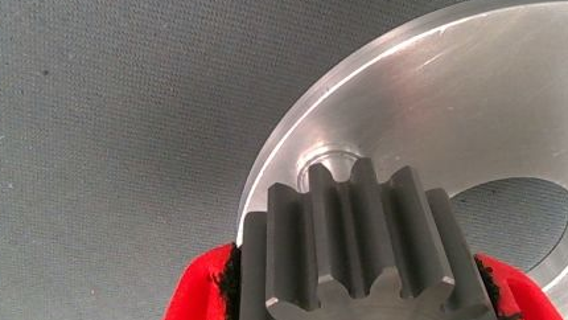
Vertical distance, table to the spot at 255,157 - 0 centimeters
